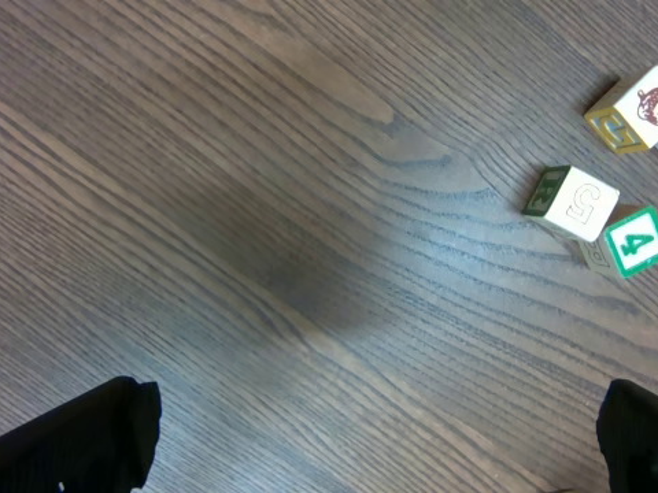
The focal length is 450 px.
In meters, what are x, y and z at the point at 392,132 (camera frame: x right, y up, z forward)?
(0.036, 0.063, 0.244)

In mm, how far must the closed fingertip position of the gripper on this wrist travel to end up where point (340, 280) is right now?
159

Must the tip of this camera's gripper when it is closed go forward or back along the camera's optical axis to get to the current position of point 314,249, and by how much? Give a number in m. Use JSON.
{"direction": "forward", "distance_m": 0.157}

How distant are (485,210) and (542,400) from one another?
121 millimetres

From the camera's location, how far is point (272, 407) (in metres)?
0.262

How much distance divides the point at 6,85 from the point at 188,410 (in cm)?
20.1

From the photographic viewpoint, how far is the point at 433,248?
0.822 feet

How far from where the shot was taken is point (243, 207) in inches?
9.85

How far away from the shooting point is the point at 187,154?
0.813ft

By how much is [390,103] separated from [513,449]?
21.9cm

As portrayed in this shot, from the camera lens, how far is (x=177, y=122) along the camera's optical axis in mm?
246

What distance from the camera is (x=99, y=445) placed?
0.287 feet

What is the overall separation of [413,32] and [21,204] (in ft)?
0.763

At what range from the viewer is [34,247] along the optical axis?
0.255m

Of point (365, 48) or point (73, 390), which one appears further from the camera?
point (73, 390)

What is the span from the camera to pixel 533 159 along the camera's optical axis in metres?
0.244

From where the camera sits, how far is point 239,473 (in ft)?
0.877

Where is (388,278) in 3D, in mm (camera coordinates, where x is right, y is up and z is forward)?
(34, -18, 253)

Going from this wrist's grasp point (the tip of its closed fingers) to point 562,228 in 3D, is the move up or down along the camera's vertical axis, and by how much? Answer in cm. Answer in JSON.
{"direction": "up", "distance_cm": 4.4}

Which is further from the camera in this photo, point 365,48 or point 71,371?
point 71,371

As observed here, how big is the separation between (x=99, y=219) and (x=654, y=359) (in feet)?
1.098

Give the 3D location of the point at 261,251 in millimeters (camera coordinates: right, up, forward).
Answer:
(-37, -3, 253)

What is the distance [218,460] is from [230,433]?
0.019 m

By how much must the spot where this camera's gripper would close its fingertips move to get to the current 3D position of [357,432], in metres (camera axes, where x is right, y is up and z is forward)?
(0.011, -0.076, 0.168)
